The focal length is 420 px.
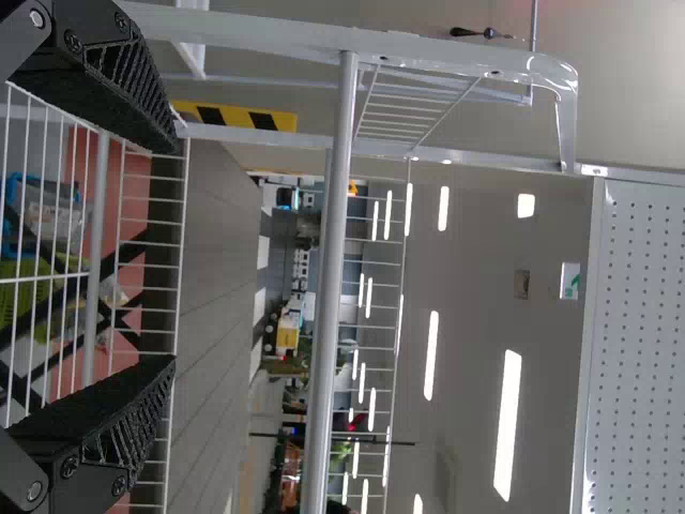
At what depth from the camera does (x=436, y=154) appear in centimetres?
52.9
